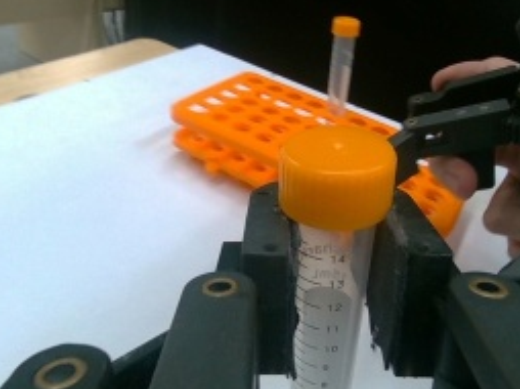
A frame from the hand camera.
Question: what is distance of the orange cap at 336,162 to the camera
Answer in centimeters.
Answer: 8.9cm or so.

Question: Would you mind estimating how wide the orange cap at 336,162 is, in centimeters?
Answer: Approximately 2.3cm.

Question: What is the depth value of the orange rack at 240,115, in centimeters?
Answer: Around 37.8cm.

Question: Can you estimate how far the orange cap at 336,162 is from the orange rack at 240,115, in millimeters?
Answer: They're about 301mm apart.

